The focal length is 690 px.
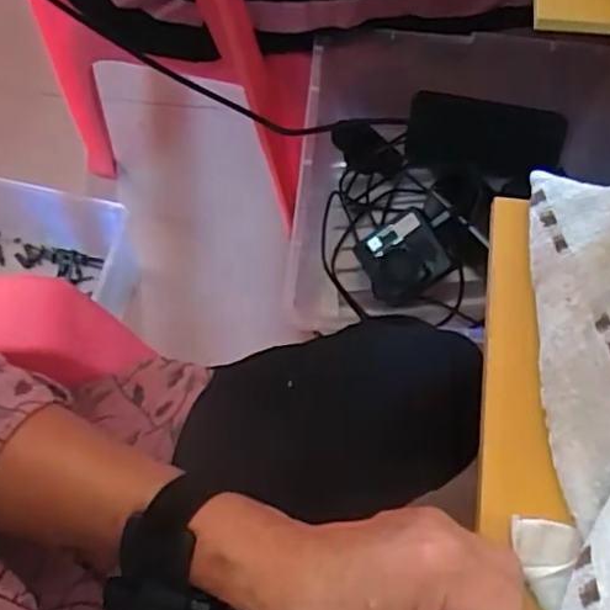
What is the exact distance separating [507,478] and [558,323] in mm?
92

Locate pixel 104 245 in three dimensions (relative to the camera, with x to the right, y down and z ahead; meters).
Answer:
(-0.247, -0.079, 0.922)

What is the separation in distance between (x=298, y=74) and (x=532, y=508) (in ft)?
1.643

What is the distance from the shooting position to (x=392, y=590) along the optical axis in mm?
295

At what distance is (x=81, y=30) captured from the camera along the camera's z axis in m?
0.738

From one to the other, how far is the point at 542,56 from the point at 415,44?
12.8cm

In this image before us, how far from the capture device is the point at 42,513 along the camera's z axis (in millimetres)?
353

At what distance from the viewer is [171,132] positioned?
105.6 cm

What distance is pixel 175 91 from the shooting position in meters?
1.026

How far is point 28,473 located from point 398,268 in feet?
1.310

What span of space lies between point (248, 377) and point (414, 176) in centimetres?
34.4

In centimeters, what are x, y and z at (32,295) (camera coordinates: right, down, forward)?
(-15.4, -0.8, 43.2)

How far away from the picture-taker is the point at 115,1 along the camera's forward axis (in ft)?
1.980

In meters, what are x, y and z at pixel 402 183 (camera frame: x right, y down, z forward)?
(0.110, -0.135, 0.741)

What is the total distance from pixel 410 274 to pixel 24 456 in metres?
0.397

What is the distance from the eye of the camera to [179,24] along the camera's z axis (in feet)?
2.040

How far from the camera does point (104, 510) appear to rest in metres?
0.340

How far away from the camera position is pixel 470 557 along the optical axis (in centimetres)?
30.6
